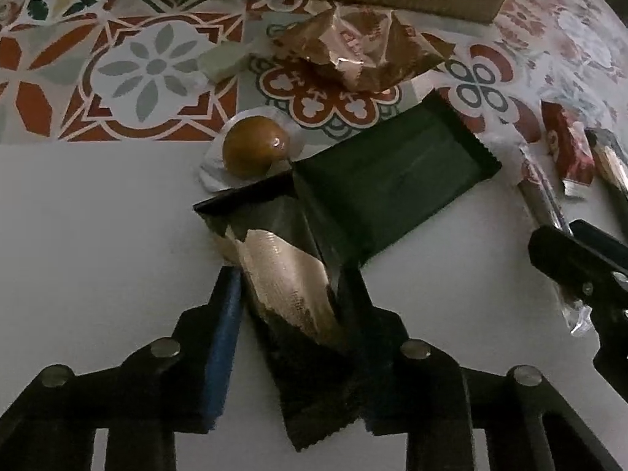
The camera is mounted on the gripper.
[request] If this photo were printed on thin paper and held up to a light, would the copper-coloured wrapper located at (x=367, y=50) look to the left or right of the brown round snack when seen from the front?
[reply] right
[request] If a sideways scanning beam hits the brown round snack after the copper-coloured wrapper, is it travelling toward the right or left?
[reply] left
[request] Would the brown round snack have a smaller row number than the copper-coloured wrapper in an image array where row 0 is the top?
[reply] no
